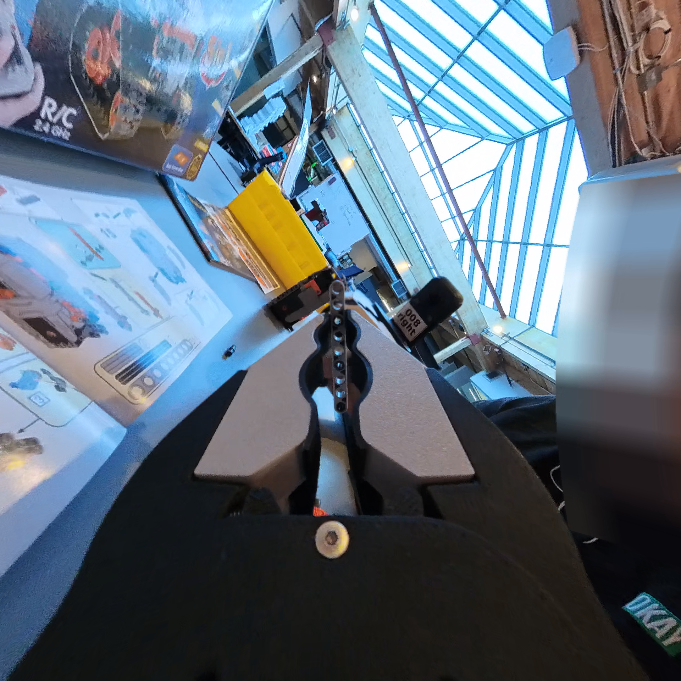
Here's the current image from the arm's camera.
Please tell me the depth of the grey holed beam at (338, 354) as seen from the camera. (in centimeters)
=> The estimated depth of the grey holed beam at (338, 354) from the camera is 14.7cm.
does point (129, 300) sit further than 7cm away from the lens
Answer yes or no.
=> yes
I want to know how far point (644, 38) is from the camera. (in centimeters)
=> The camera sees point (644, 38) at a depth of 177.3cm.
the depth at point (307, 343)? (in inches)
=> Measured from the camera, point (307, 343) is 4.3in away.
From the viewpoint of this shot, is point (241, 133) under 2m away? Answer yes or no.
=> no
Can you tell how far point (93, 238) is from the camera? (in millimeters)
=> From the lens, point (93, 238) is about 175mm away.
